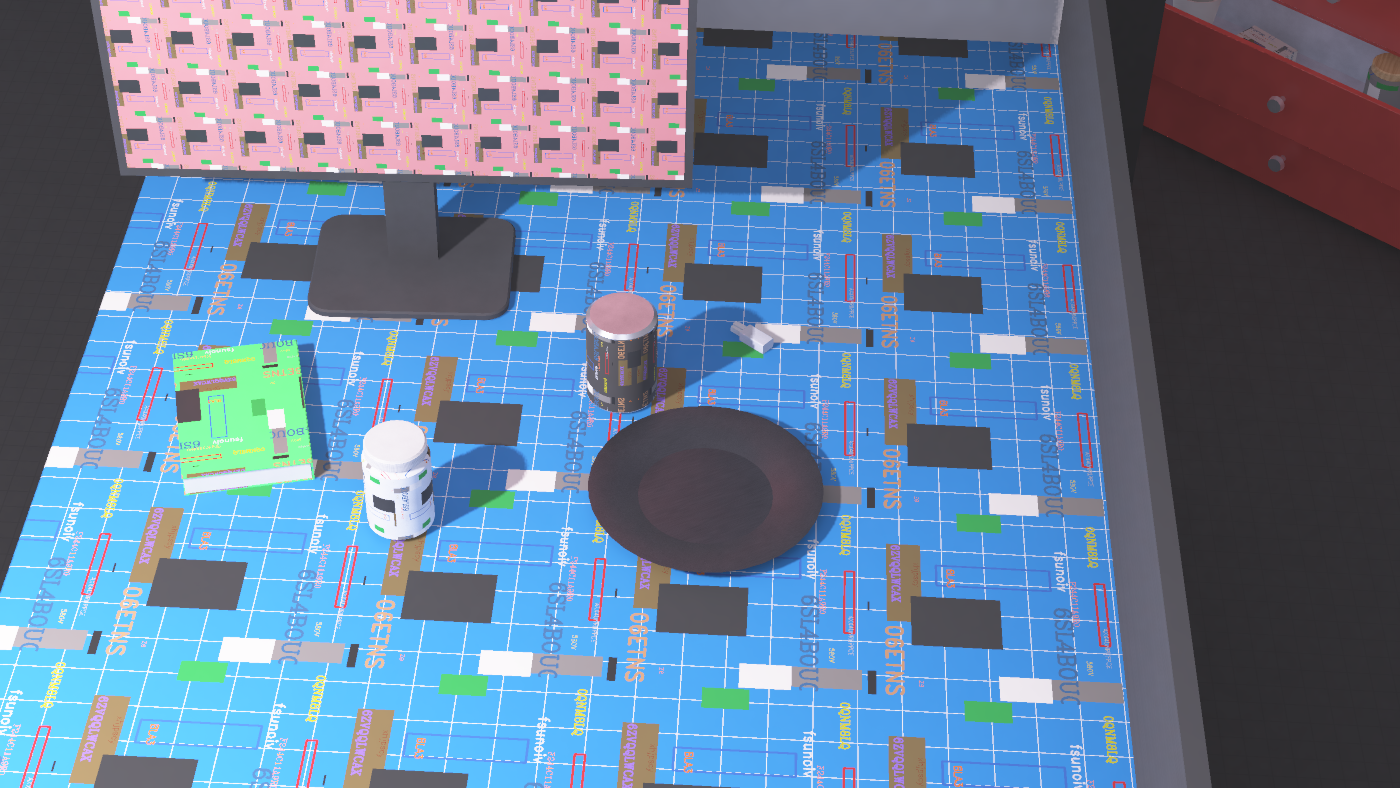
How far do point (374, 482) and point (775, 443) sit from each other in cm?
42.1

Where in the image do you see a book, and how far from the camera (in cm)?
[241, 417], 249.9 cm

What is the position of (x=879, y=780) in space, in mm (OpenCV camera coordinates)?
(162, 349, 2205)

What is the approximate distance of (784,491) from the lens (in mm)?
2462

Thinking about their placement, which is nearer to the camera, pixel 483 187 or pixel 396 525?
pixel 396 525

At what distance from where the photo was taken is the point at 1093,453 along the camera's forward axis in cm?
252.5

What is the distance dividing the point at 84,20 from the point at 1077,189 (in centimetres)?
223.0

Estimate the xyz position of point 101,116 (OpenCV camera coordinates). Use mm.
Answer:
(-1021, -473, 4159)

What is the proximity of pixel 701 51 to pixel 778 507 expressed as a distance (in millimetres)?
806

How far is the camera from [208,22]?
8.167 feet

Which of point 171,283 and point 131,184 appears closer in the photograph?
point 171,283

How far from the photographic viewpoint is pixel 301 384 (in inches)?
99.92

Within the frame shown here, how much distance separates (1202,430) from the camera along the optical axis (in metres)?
3.65

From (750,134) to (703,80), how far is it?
122 mm

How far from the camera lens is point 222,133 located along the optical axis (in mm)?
2585

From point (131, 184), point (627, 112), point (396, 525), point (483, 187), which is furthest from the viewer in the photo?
point (131, 184)

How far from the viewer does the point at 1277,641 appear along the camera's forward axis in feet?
10.97

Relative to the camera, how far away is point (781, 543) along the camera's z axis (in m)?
2.40

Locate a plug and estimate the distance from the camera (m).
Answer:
[753, 337], 2.626 m
